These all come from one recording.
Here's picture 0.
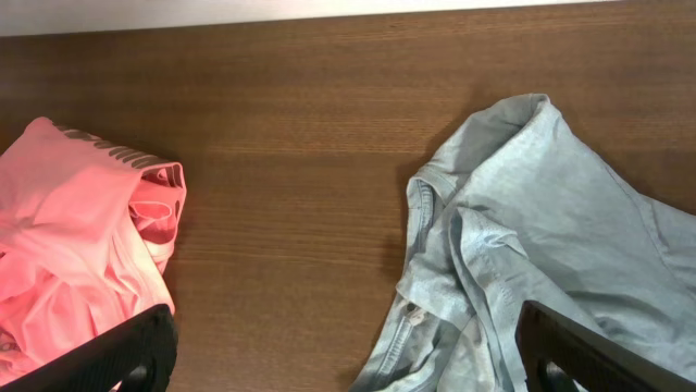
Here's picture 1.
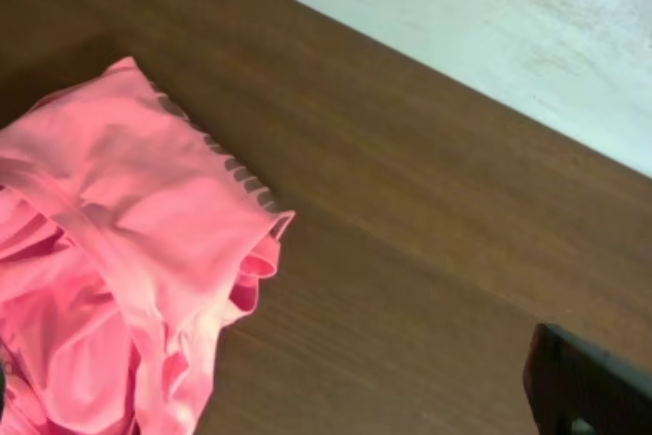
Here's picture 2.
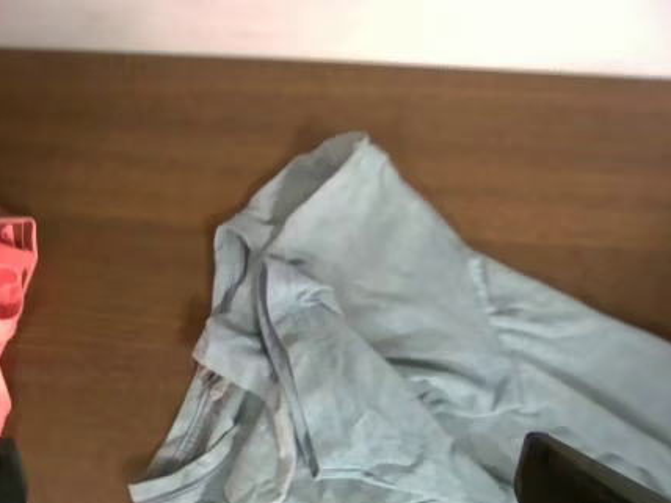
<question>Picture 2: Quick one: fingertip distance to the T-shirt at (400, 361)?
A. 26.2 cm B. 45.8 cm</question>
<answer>A. 26.2 cm</answer>
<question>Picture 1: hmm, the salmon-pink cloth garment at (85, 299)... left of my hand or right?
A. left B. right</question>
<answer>A. left</answer>
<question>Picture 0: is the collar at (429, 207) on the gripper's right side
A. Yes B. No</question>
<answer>A. Yes</answer>
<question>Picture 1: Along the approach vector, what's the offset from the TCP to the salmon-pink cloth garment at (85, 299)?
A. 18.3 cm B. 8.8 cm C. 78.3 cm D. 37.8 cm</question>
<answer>A. 18.3 cm</answer>
